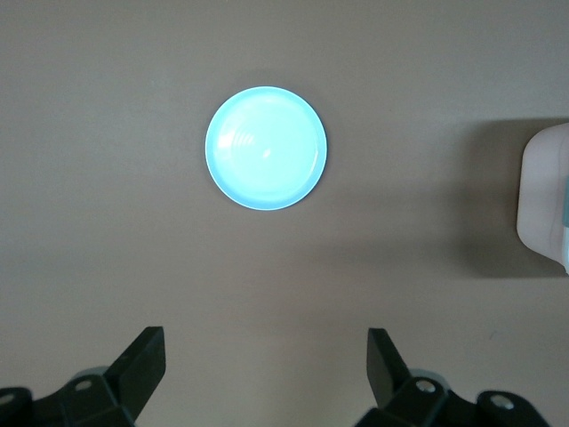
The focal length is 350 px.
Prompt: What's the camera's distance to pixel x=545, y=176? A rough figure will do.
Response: About 47 cm.

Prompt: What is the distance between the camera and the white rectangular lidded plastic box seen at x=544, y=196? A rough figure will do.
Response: About 47 cm.

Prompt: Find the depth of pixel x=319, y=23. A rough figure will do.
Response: About 51 cm.

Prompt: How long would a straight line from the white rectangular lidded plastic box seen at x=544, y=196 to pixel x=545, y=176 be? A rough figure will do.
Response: About 3 cm.

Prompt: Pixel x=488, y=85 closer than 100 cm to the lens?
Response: Yes.

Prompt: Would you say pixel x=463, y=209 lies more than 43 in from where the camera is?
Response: No.

